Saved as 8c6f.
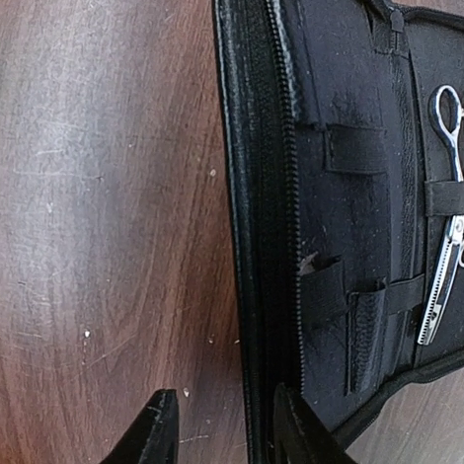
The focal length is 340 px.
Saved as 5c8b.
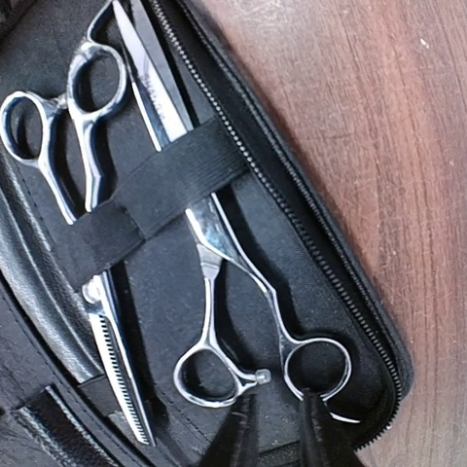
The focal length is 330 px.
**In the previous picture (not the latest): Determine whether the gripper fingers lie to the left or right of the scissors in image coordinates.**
Left.

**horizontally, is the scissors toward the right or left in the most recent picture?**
Left.

